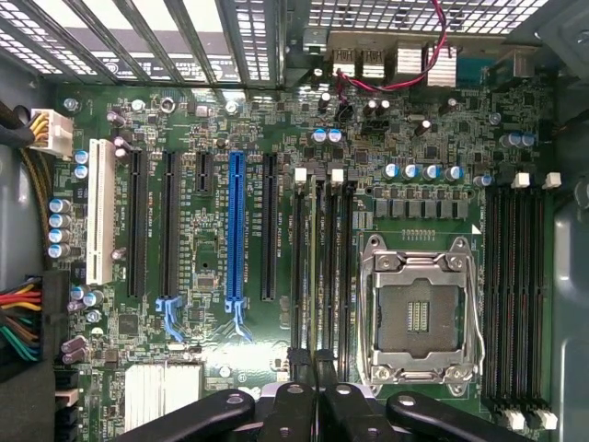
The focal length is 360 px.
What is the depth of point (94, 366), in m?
0.224
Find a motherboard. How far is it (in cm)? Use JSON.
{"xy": [248, 230], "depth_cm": 22.7}
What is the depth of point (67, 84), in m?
0.225
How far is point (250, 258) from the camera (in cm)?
22.8
